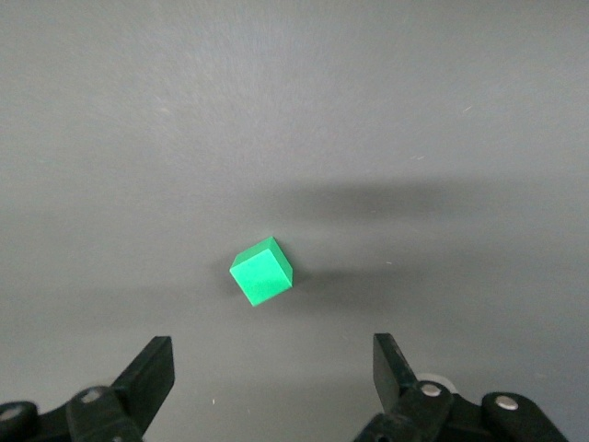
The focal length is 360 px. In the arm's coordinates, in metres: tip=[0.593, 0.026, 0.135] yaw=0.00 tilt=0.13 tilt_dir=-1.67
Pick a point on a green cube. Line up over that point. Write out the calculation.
Green cube: at (260, 269)
Spot straight below the gripper: (285, 277)
Error right in the picture ≈ -0.017 m
Error up in the picture ≈ 0.007 m
Picture right, in the arm's axes = (cos(yaw), sin(yaw)) = (cos(0.00), sin(0.00)) = (1.000, 0.000)
Picture up, in the arm's axes = (-sin(yaw), cos(yaw)) = (0.000, 1.000)
Move = error right · picture right + error up · picture up = -0.017 · (1.000, 0.000) + 0.007 · (0.000, 1.000) = (-0.017, 0.007) m
New position = tip + move = (0.593, 0.026) + (-0.017, 0.007) = (0.576, 0.033) m
Length of the move = √((-0.017)² + 0.007²) = 0.018 m
Lined up before the move (within 0.02 m)? 0.018 < 0.02, so yes
